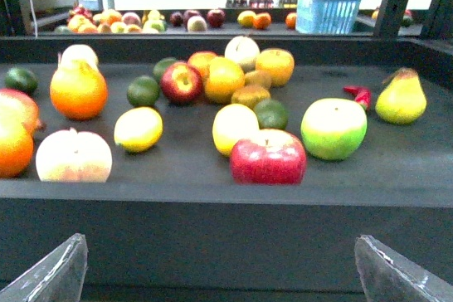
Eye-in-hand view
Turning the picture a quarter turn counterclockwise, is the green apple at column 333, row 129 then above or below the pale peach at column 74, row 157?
above
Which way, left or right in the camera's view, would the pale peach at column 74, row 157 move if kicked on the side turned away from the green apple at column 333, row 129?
right
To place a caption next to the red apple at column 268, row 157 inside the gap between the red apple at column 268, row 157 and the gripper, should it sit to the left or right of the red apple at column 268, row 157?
left
